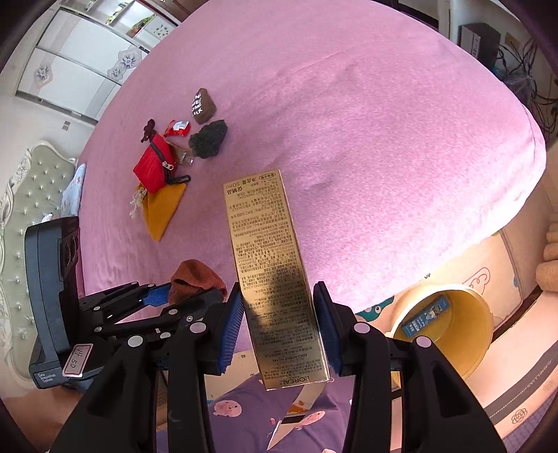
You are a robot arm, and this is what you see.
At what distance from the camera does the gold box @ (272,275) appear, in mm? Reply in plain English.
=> Looking through the camera, the gold box @ (272,275) is about 107 mm away.
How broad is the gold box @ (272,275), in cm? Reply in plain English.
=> Width-wise, the gold box @ (272,275) comes in at 3 cm.
